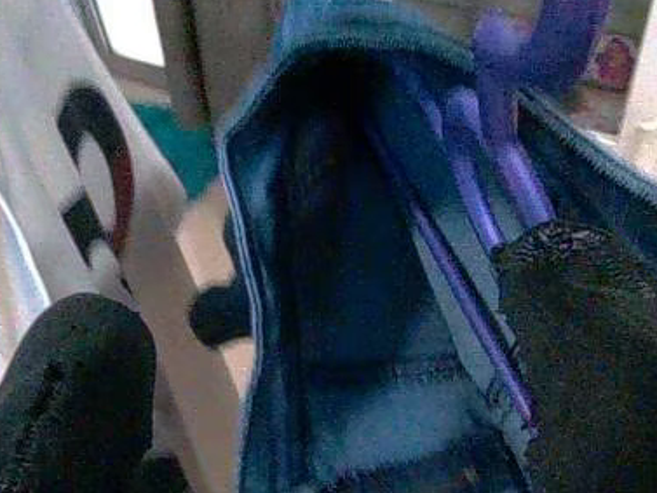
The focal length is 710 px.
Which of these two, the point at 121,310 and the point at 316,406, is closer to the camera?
the point at 121,310

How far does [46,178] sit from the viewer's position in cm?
29.1

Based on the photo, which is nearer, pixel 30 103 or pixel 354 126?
pixel 354 126

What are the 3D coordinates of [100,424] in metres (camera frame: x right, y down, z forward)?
(-0.026, 0.020, 0.077)

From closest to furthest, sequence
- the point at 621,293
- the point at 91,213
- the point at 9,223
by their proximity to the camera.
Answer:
the point at 621,293
the point at 9,223
the point at 91,213

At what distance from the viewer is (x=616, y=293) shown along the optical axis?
0.270 ft

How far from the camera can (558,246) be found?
0.094 meters

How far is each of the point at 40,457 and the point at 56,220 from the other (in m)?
0.237

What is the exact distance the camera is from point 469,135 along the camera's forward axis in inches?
4.51

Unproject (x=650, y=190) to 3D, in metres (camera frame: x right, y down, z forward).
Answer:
(0.049, -0.008, 0.111)

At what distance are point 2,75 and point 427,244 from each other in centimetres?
19.7

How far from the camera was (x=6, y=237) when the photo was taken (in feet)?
0.814

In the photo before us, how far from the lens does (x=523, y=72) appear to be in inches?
3.71

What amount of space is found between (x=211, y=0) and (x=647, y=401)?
45.51 inches

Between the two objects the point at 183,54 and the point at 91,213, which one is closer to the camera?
the point at 91,213

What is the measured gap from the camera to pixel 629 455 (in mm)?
71

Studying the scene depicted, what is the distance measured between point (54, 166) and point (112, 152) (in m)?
0.077

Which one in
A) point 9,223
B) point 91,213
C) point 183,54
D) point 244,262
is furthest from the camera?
point 183,54

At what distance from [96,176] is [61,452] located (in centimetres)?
30.4

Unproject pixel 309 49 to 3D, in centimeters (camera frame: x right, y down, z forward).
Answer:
(-0.4, -3.7, 13.2)

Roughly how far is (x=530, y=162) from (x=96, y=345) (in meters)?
0.069

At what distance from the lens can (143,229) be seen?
40.6cm

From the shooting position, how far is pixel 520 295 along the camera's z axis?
0.312 feet
